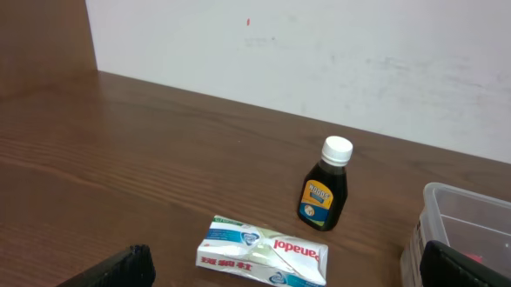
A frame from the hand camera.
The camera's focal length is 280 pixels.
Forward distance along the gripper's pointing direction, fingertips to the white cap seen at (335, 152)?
19.2 centimeters.
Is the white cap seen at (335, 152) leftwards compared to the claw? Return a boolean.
False
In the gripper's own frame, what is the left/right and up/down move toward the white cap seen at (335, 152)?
5.6 centimeters right, then 5.1 centimeters down.
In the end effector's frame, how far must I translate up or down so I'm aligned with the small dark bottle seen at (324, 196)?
10.5 centimeters down.
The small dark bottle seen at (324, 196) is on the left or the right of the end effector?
Right.
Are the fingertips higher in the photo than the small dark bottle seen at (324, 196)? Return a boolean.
False.
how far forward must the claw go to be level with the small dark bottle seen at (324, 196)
19.3 centimeters.
